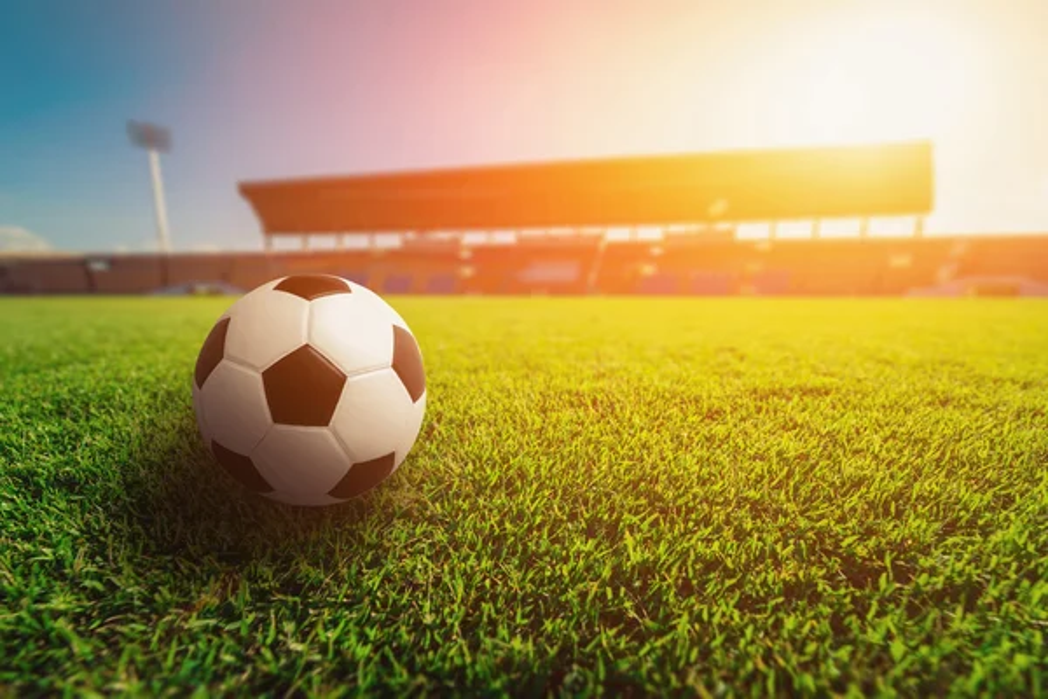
1. Kindly provide the distance between the point at (x=234, y=392) and the soccer ball @ (x=310, y=390). Measure in m.
~0.072 m
2. Looking at this photo, what's the depth of the soccer ball @ (x=310, y=390) in m?
~0.511 m
3. what's the real distance the point at (x=655, y=558) to the point at (x=339, y=429)
Measure in m.
~0.318 m
4. Let me know whether the point at (x=339, y=429) is farther from the camera than 0.4 m. Reply YES or NO.
YES
5. How far is the point at (x=280, y=399) from where the picture was taken in m?
~0.511 m
6. Estimate depth: the point at (x=234, y=392). Measure in m.
~0.514 m
